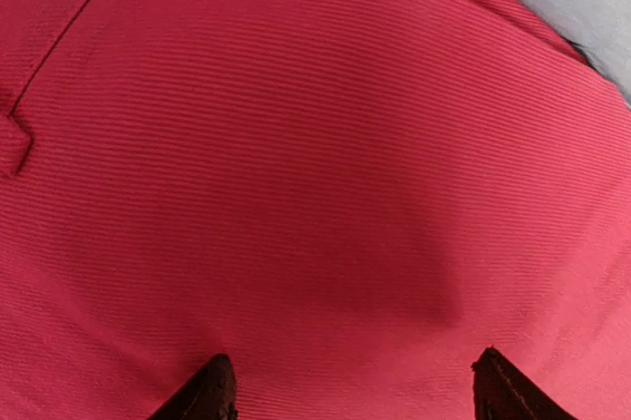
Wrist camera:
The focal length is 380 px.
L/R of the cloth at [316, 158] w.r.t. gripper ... Left
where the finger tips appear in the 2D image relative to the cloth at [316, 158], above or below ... Below
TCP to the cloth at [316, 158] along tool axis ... 27 mm
